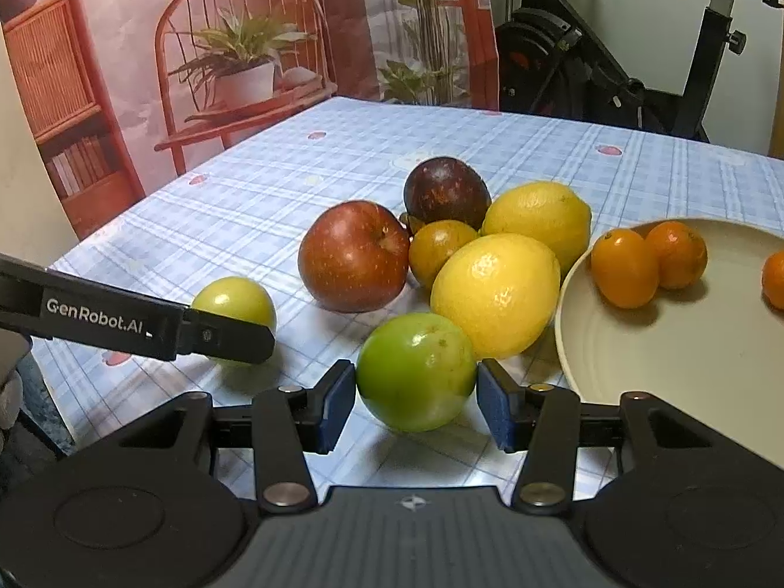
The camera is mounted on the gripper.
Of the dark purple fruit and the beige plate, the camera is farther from the dark purple fruit.
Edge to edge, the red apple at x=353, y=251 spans 2 inches.
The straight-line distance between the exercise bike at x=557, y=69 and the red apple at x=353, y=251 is 45 inches.
